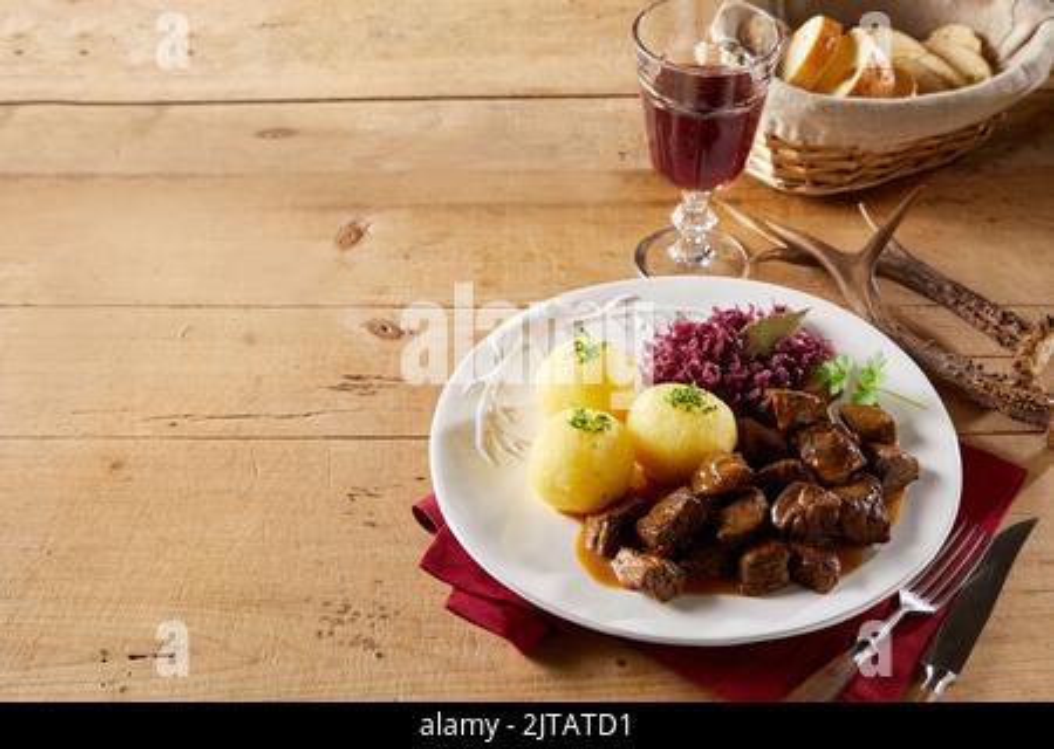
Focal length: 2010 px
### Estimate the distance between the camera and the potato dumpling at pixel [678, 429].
About 40.2 inches.

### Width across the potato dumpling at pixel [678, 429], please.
About 2.1 inches.

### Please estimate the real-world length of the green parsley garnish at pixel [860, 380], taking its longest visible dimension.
About 2.4 inches.

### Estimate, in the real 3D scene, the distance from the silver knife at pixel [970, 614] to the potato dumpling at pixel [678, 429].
About 6.8 inches.

